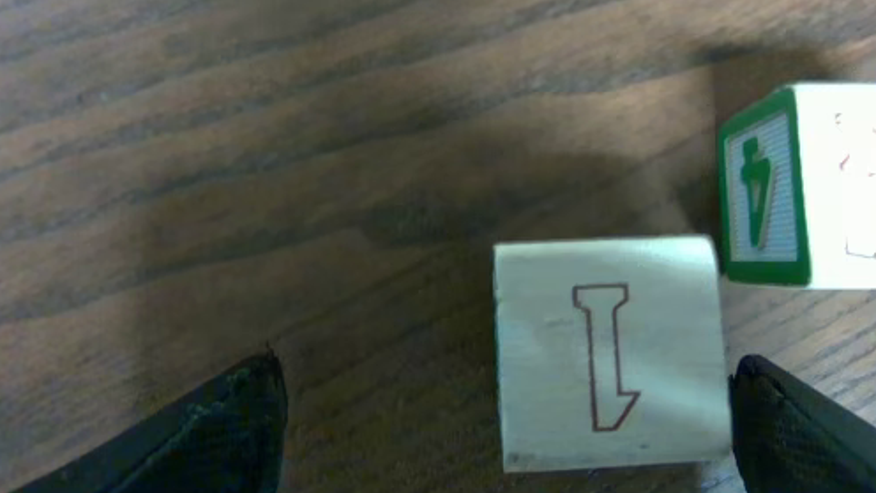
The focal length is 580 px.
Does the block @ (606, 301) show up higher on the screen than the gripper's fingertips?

yes

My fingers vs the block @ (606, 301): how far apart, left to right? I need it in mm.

right by 14 mm

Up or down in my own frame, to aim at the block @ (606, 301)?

up

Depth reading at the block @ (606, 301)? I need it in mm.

77 mm

